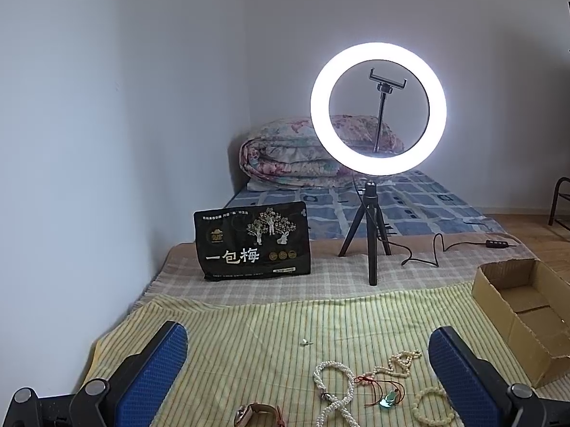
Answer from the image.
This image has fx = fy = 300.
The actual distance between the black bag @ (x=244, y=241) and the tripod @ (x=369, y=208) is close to 26.3 centimeters.
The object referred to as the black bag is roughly 23.3 centimeters long.
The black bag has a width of 14.9 centimeters.
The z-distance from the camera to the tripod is 58.8 centimeters.
